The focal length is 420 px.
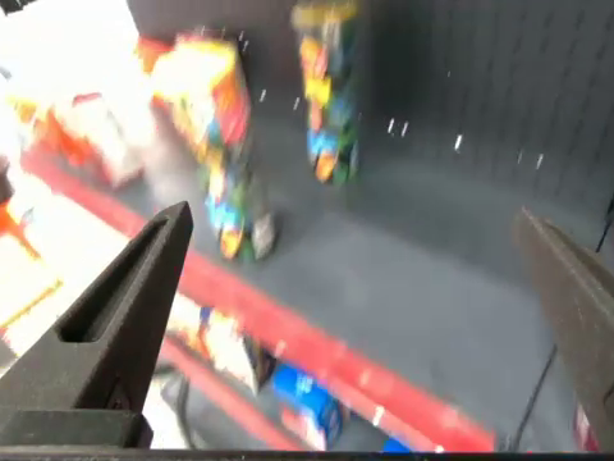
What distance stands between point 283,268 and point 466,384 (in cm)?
20.8

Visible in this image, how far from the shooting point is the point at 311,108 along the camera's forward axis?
0.505 m

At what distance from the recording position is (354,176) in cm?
54.4

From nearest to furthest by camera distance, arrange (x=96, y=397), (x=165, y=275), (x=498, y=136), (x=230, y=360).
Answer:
1. (x=96, y=397)
2. (x=165, y=275)
3. (x=498, y=136)
4. (x=230, y=360)

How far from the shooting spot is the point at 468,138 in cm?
50.8

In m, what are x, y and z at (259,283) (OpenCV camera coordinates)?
(-0.048, 0.054, 0.428)

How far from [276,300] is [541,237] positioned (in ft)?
1.059

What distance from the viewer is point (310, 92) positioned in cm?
49.1

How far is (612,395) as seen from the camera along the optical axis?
79mm

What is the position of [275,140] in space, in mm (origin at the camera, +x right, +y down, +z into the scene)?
(-48, -140, 653)

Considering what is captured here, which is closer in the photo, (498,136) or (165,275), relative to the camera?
(165,275)

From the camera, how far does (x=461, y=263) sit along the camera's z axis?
408mm

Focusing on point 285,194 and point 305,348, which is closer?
point 305,348

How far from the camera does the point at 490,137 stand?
0.487m

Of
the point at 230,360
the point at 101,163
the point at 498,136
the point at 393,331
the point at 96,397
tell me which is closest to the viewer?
the point at 96,397

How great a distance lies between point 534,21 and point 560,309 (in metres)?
0.396

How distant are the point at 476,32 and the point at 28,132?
0.743 m

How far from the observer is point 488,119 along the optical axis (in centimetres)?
47.5

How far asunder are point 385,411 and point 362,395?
0.078 ft

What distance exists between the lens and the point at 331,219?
1.598 ft

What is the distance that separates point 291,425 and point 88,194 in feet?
1.521

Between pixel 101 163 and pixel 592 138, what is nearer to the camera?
pixel 592 138

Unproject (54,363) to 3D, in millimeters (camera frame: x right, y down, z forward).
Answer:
(-43, 23, 73)
